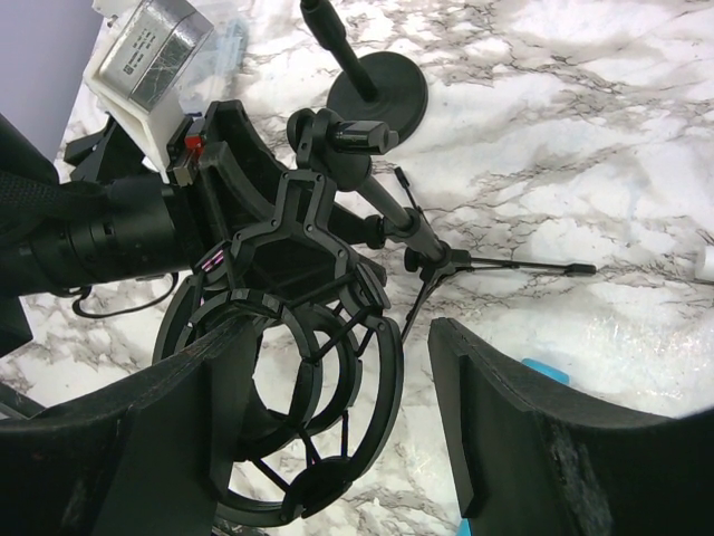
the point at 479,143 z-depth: 0.415 metres.
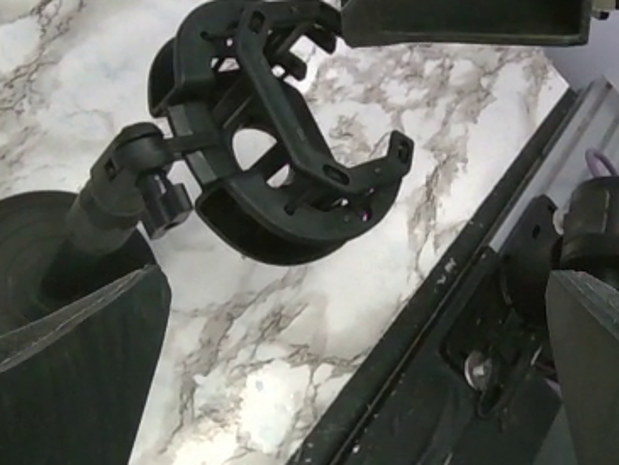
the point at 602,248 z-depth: 0.410 metres.
